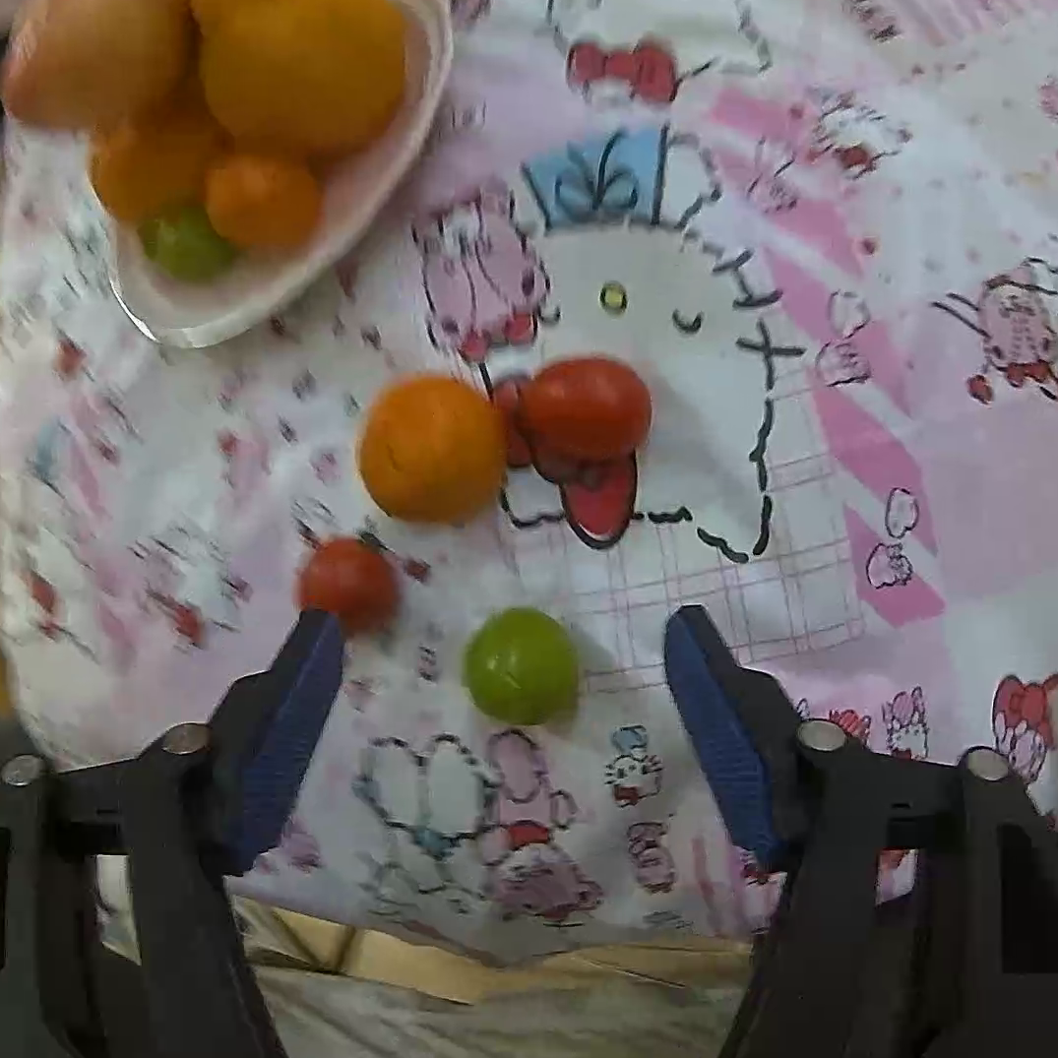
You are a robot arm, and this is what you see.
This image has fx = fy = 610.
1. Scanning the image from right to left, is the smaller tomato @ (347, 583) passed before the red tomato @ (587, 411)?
no
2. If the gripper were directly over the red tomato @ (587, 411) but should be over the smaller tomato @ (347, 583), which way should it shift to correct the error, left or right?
left
